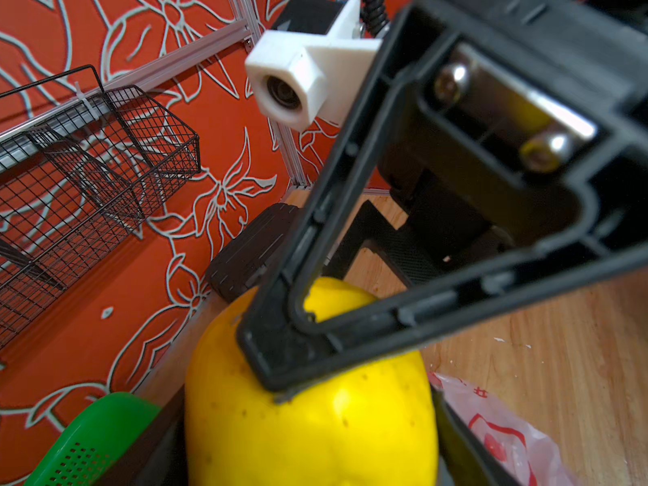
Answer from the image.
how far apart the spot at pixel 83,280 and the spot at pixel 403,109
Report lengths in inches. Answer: Around 21.0 inches.
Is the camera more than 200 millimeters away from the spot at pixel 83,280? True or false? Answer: True.
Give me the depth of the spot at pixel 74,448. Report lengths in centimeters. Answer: Around 35.0 centimeters.
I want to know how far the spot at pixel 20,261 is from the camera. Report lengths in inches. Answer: Around 13.2 inches.
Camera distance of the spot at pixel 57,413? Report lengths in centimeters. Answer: Around 39.9 centimeters.
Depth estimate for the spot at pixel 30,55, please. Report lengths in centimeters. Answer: Around 31.2 centimeters.
